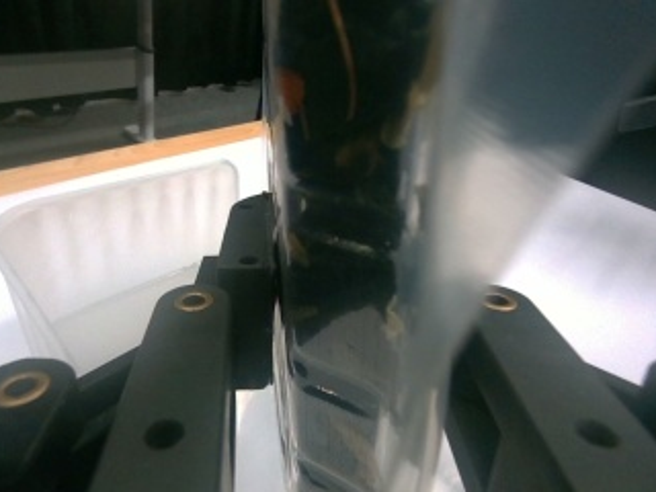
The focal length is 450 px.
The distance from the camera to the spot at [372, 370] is 7.7 centimeters.
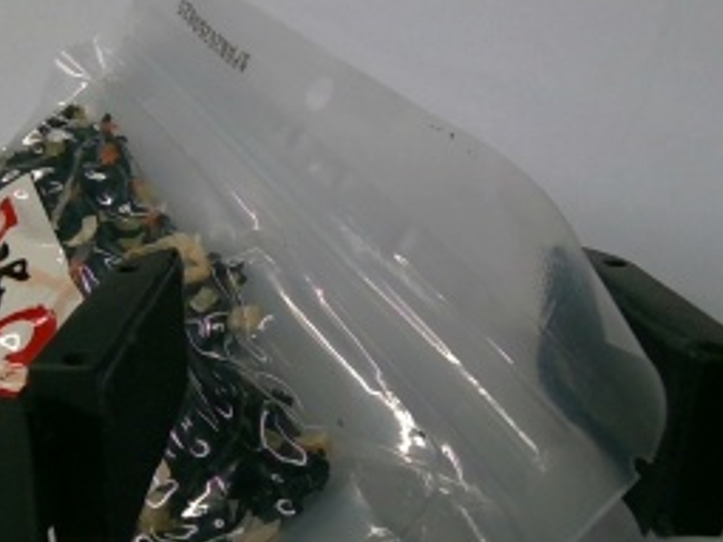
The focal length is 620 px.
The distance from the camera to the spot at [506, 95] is 15.3 centimeters.
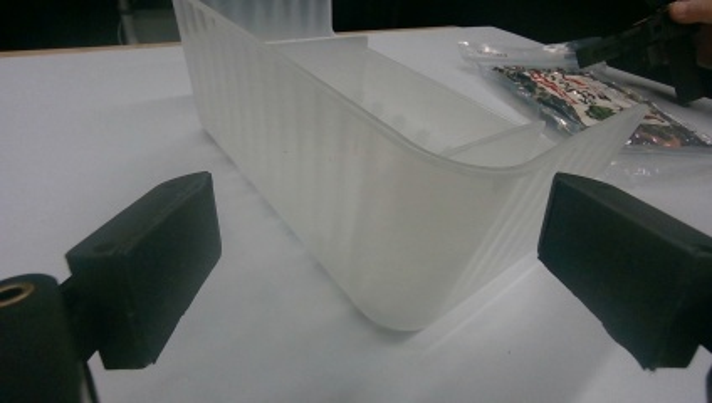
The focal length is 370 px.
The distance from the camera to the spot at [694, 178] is 30.5 centimeters.
